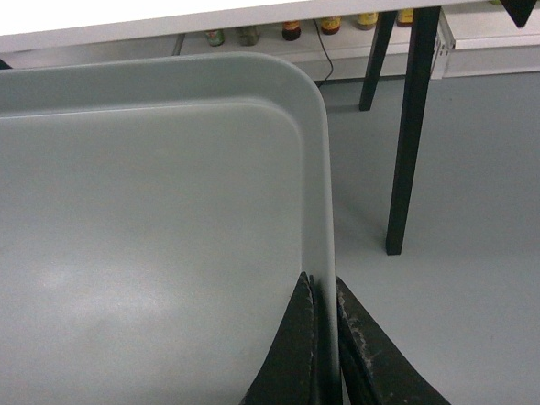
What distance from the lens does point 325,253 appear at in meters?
0.098

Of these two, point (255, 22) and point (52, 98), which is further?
point (255, 22)

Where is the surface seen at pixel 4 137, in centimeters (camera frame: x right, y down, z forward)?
(-11.4, -2.8, 15.9)

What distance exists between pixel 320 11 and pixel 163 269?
369mm

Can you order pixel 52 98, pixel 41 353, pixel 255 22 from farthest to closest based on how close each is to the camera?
pixel 255 22 → pixel 52 98 → pixel 41 353

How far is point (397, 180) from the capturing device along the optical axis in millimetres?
828

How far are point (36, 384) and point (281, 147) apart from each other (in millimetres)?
102

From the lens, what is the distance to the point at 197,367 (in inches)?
3.78

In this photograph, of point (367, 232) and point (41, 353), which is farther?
point (367, 232)

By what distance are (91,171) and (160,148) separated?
2.6cm

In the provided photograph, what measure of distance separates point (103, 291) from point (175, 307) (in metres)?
0.023

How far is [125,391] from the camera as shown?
0.312 ft

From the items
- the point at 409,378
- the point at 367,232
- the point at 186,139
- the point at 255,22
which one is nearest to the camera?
the point at 409,378

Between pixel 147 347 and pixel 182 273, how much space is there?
22 mm

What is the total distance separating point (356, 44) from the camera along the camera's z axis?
124.6cm

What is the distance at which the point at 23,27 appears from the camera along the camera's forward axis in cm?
40.5

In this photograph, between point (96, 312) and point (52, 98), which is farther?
point (52, 98)

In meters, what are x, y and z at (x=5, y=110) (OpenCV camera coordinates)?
(-0.118, -0.041, 0.166)

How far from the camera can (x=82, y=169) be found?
13.6 centimetres

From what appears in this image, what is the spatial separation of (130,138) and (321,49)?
49.21 inches

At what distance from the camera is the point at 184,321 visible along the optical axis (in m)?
0.102

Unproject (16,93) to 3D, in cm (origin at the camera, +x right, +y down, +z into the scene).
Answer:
(-10.9, -4.7, 16.0)

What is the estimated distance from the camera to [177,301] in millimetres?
105
